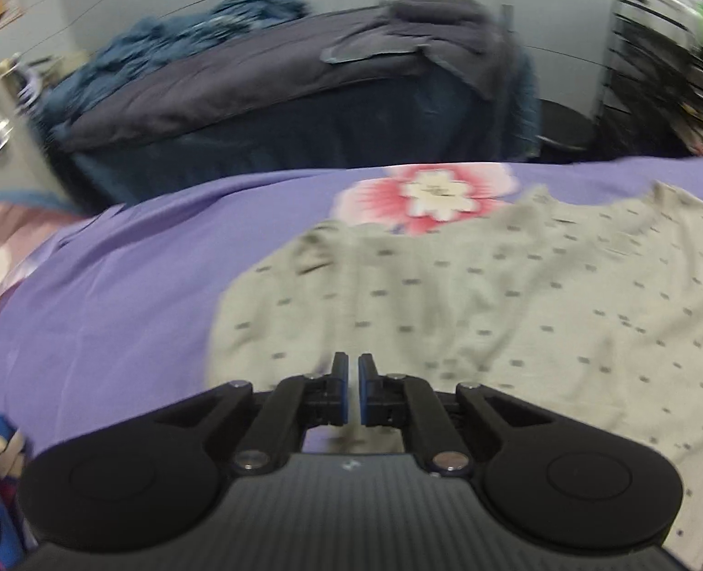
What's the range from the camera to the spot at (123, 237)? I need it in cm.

Looks like 28.9 cm.

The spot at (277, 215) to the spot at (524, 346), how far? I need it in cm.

Approximately 22.5 cm.

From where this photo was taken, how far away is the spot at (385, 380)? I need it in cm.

It's roughly 10.9 cm from the lens.

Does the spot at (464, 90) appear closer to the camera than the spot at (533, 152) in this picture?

Yes.

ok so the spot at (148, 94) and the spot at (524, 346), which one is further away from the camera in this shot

The more distant is the spot at (148, 94).

